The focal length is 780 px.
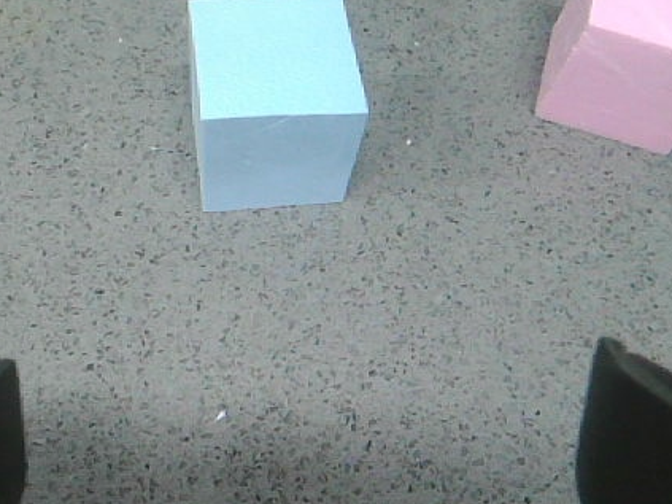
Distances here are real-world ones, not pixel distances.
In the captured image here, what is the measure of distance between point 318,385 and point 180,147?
4.73 inches

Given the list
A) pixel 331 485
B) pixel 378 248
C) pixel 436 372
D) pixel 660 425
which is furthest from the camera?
pixel 378 248

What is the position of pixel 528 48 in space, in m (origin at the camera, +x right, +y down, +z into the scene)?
(0.095, -0.101, 0.388)

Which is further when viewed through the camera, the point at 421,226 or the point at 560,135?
the point at 560,135

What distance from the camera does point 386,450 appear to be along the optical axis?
281mm

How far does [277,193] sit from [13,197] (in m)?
0.106

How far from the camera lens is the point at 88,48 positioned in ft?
1.150

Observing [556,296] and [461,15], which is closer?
[556,296]

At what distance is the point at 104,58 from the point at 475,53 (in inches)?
6.96

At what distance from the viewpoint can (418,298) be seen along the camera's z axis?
0.312m

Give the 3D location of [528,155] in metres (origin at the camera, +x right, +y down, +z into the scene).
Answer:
(0.086, -0.044, 0.355)

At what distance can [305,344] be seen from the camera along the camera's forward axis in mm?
296

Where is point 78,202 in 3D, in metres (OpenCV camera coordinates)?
(-0.104, -0.020, 0.312)

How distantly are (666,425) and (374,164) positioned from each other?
0.859 ft

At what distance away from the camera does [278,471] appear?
27.2cm

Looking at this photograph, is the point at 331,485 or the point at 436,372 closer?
the point at 331,485

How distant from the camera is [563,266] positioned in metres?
0.329

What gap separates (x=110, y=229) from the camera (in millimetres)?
308

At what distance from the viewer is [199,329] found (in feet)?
0.959

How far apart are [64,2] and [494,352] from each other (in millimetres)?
252

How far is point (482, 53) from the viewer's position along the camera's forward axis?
15.03 inches

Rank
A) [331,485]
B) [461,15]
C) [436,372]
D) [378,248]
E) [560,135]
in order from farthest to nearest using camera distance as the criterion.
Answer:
1. [461,15]
2. [560,135]
3. [378,248]
4. [436,372]
5. [331,485]

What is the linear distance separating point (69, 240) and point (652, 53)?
0.244m
